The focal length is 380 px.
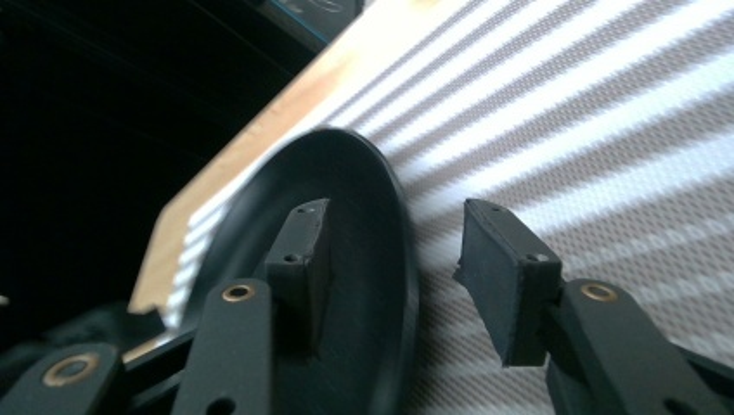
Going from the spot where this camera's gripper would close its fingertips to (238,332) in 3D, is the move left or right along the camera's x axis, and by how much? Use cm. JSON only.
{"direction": "left", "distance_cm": 2.9}

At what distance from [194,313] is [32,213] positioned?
1255 mm

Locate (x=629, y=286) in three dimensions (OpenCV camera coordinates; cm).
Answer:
(6.9, 2.1, 9.8)

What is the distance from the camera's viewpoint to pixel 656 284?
9.4 centimetres

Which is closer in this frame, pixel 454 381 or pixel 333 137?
pixel 454 381

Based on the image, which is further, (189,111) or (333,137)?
(189,111)

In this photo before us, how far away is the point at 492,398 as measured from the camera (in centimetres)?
11.4

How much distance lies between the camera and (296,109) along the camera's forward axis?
31.1 cm

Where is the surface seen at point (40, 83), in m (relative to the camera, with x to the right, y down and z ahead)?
(-1.051, -0.398, 1.206)

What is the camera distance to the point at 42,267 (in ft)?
3.686

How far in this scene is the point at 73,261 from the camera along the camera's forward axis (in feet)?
3.876

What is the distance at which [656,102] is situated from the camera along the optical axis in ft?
0.355

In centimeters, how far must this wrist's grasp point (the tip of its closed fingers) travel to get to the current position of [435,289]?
4.4

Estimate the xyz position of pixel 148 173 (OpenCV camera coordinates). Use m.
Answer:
(-0.807, -0.123, 1.385)

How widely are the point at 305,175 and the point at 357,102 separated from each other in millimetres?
59

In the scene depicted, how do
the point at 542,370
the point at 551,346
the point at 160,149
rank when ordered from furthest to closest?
the point at 160,149 > the point at 542,370 > the point at 551,346

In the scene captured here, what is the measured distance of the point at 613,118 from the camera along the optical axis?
0.380ft

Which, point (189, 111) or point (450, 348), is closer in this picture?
point (450, 348)

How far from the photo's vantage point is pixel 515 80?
15.0 cm

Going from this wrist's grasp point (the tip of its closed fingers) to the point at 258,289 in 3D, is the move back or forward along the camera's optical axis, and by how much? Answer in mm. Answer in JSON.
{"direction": "back", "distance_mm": 42}

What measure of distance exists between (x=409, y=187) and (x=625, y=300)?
0.382 ft

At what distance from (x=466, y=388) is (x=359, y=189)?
0.331ft

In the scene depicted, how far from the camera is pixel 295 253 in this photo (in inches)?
2.93

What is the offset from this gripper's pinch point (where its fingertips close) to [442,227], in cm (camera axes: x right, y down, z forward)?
(2.2, 0.2, 4.0)

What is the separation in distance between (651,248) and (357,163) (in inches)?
4.79

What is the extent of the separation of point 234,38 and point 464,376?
1.411 metres

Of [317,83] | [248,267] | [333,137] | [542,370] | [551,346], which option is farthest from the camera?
[317,83]
